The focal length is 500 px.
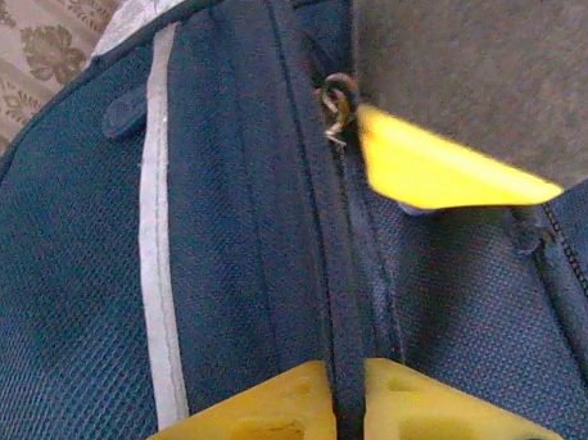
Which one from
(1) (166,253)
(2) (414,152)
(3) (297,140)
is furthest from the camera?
(1) (166,253)

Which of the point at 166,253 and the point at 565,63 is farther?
the point at 166,253

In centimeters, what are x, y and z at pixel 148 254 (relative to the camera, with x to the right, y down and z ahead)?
(-3.7, 0.9, 13.1)

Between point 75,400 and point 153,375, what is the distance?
23mm

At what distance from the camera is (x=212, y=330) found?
0.120 m

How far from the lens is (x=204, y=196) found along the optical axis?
0.131m

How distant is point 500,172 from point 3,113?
56.9 centimetres

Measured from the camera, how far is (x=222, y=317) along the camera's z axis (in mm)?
120

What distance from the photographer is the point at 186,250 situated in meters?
0.128

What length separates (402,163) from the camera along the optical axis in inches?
3.35

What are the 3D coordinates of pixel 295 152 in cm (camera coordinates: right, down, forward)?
(0.0, -1.4, 10.0)

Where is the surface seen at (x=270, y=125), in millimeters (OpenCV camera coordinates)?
(-5, -22, 116)

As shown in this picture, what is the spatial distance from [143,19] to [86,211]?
44.7cm

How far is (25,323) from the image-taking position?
0.150 metres

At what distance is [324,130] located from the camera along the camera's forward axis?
0.100 metres

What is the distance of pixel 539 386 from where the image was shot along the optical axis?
114 mm

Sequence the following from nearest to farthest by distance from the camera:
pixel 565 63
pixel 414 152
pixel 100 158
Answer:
pixel 565 63
pixel 414 152
pixel 100 158

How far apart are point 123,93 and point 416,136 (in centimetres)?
12.5

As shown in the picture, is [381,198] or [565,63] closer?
[565,63]

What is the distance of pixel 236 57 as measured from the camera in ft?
0.443

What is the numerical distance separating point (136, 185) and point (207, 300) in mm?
47

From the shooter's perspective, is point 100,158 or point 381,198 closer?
point 381,198
